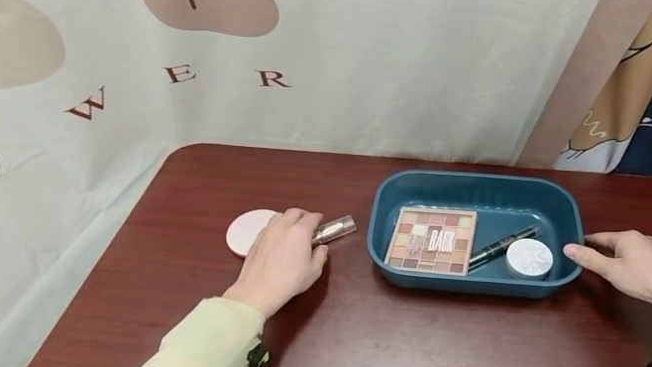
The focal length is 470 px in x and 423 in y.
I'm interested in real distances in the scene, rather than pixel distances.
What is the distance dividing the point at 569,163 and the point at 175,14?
0.540m

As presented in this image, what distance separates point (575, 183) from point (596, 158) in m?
0.052

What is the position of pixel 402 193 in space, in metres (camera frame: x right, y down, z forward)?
(0.097, 0.015, 0.593)

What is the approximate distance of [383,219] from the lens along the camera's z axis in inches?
23.15

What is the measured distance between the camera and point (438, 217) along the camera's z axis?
59.3 centimetres

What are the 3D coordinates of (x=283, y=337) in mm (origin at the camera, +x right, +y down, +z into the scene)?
(-45, 188, 535)

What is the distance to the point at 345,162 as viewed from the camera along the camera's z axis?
70.8cm

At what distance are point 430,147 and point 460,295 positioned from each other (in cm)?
24.1

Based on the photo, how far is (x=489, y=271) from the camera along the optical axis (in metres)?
0.536

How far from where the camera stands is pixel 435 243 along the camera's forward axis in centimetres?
56.0

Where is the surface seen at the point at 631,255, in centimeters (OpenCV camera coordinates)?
(29.9, 8.0, 41.6)

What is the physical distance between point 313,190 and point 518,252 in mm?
294

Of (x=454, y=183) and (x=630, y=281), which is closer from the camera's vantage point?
(x=630, y=281)

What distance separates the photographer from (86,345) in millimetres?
568

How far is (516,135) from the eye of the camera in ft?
1.952

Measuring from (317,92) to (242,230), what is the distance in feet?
0.712

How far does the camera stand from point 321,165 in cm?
71.0

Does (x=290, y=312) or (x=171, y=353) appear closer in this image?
(x=171, y=353)

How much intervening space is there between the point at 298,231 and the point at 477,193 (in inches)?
9.62

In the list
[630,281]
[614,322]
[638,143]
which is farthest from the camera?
[638,143]

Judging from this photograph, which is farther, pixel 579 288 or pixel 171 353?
pixel 579 288

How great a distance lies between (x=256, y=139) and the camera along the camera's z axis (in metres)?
0.721

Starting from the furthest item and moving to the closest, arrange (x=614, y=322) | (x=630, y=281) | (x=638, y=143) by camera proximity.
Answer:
(x=638, y=143)
(x=614, y=322)
(x=630, y=281)
